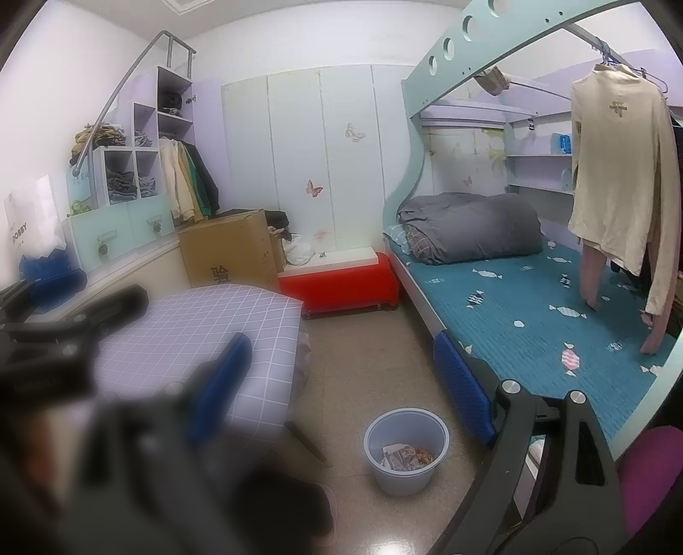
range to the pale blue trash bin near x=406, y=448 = 0.69 meters
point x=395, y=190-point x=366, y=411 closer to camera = Point x=366, y=411
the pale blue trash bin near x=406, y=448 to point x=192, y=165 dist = 1.86 meters
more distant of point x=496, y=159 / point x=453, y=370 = Point x=496, y=159
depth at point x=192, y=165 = 1.41 meters
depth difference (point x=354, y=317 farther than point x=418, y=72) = 0.53 meters
